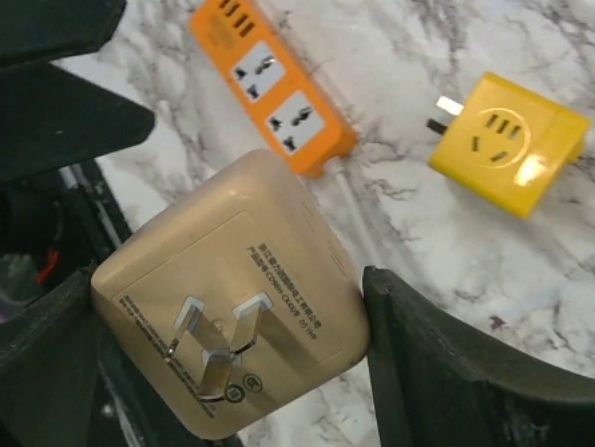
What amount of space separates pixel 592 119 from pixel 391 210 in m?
0.13

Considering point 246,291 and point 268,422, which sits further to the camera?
point 268,422

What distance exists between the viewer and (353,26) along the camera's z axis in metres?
0.38

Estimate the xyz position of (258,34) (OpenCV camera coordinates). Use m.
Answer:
(-0.028, -0.137, 0.374)

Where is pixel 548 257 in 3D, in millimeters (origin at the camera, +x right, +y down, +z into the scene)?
(150, 20, 321)

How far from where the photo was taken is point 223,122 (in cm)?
42.0

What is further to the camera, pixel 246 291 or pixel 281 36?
pixel 281 36

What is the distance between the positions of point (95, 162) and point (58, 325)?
0.41m

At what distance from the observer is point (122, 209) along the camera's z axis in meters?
0.46

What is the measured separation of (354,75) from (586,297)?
205 mm

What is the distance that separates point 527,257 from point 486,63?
0.12 metres

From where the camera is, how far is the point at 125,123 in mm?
193

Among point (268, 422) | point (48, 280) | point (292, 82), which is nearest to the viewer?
point (292, 82)

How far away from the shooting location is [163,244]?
12.2cm

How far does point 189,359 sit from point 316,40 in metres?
0.31

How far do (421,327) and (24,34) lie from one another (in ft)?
0.31

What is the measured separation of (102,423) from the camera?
46.1cm

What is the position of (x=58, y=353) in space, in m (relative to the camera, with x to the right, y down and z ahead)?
(-0.046, 0.025, 0.098)

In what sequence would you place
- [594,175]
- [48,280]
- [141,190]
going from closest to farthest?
[594,175], [141,190], [48,280]

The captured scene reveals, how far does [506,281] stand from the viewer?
33.1 cm

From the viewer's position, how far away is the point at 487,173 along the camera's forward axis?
280 millimetres

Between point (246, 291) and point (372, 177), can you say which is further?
point (372, 177)

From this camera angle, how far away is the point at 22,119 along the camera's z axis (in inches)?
7.30
